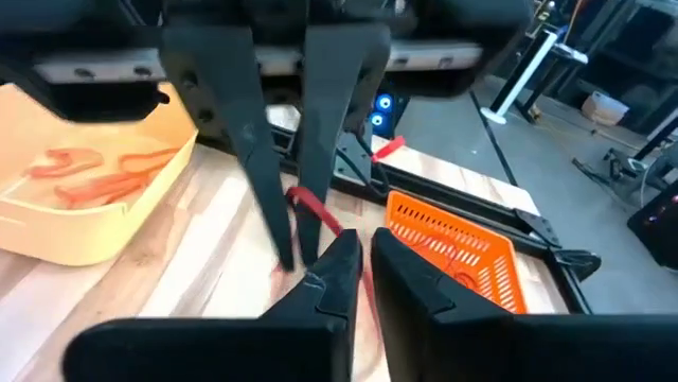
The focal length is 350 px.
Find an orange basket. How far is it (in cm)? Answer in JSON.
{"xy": [469, 253], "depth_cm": 41.2}
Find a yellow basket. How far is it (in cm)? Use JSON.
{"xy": [59, 235], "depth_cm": 23.3}
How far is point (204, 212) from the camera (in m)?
0.35
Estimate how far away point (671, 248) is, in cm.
231.6
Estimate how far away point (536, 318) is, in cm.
3.8
